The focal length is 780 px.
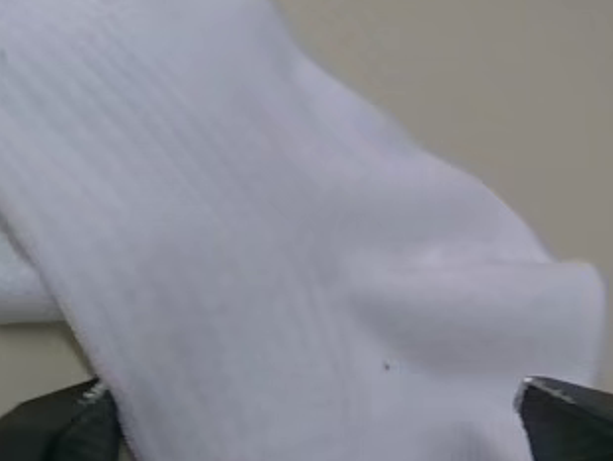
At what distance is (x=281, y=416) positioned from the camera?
3.92 inches

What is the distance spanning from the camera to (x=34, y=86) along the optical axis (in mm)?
105

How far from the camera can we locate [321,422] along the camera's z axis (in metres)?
0.102

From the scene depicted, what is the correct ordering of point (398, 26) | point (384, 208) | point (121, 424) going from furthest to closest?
point (398, 26) > point (384, 208) > point (121, 424)

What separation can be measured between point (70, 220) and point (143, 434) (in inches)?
1.12

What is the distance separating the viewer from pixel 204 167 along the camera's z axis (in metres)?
0.110

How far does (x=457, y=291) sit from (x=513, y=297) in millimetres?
10

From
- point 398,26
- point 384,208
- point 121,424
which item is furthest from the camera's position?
point 398,26

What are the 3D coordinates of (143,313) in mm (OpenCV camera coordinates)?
(-21, 10, 96)

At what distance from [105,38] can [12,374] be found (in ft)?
0.165

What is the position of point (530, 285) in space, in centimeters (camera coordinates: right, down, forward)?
(3.7, 0.9, 13.0)

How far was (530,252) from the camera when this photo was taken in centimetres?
14.6

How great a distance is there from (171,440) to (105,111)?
45mm

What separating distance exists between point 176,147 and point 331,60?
2.51 inches

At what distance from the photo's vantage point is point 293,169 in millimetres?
122

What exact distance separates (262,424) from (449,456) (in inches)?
1.20

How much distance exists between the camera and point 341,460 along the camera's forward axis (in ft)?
0.331

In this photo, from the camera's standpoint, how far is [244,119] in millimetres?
121

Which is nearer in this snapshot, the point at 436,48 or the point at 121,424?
the point at 121,424

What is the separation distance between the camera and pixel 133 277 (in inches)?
3.80

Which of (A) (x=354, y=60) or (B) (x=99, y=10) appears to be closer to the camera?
(B) (x=99, y=10)

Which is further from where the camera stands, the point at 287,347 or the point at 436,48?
the point at 436,48

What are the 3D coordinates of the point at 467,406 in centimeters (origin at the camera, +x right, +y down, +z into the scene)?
(2.4, 2.7, 11.7)
